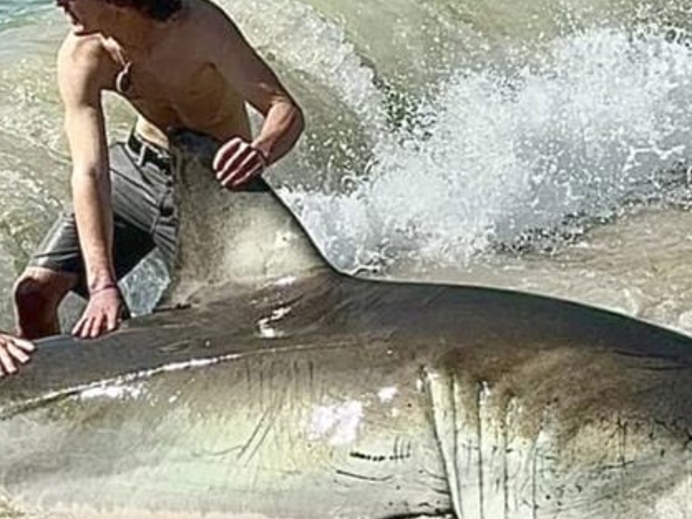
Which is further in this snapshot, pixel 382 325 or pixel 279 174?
pixel 279 174

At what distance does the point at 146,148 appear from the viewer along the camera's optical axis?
18.3 feet

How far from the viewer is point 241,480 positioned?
14.5 feet

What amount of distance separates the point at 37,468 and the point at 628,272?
139 inches

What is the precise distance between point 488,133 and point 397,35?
144 cm

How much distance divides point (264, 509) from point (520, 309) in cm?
78

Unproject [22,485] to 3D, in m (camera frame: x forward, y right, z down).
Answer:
(4.54, -0.80, 0.56)

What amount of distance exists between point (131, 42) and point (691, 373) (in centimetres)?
182

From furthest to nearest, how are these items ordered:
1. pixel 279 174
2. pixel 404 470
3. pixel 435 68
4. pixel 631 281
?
1. pixel 435 68
2. pixel 279 174
3. pixel 631 281
4. pixel 404 470

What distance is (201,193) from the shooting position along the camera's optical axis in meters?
4.78

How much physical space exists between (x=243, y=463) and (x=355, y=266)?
349 centimetres

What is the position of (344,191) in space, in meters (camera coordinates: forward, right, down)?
(8.80, -0.01, -0.32)

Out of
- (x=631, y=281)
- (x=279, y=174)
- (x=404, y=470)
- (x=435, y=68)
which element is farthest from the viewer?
(x=435, y=68)

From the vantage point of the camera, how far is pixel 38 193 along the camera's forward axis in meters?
7.54

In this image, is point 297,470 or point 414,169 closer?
point 297,470

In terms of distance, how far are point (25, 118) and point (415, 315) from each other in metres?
4.32

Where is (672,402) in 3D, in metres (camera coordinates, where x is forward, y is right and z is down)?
(4.20, 0.72, 0.32)

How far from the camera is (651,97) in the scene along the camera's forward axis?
1028 cm

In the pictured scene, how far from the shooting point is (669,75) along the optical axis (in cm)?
1067

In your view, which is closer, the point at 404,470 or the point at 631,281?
the point at 404,470

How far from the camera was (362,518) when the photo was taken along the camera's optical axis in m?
4.34

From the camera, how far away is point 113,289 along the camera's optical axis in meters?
5.05

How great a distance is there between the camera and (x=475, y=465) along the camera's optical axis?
430 cm
